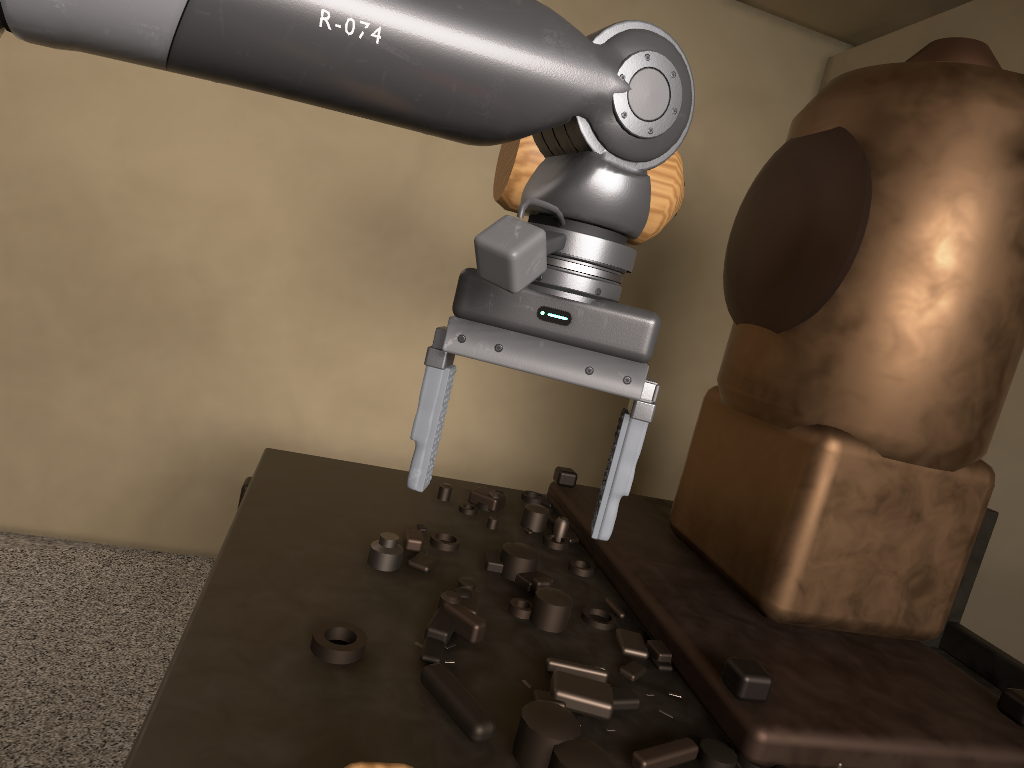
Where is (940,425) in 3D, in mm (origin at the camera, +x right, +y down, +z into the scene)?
(679, 66, 1101)

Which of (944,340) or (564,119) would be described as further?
(944,340)

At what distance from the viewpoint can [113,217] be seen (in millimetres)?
2497

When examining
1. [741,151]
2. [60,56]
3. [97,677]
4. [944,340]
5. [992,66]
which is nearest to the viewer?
[944,340]

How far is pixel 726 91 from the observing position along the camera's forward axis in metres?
2.894

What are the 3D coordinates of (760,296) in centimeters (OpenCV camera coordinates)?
(43.6, -15.4, 121.9)

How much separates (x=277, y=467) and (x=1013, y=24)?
2.460 m

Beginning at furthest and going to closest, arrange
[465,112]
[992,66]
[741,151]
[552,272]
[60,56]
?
[741,151] → [60,56] → [992,66] → [552,272] → [465,112]

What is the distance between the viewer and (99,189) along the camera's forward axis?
247.0 cm

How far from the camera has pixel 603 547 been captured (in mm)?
1367

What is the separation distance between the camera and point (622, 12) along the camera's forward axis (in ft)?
8.993

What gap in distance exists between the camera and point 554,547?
142.6 cm

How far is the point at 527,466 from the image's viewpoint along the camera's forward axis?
3027 millimetres

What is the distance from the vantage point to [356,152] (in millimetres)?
2630

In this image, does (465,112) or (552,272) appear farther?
(552,272)

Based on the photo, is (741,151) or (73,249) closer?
(73,249)

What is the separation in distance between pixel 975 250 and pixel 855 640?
666 millimetres

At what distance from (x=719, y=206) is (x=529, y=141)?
217.9cm

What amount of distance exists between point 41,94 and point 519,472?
224.0 cm

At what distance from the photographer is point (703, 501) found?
4.563 feet

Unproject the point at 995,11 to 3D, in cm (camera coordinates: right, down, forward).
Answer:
(151.1, -116.4, 217.1)

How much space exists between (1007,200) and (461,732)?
1.082 meters

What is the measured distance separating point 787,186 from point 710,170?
6.113 feet
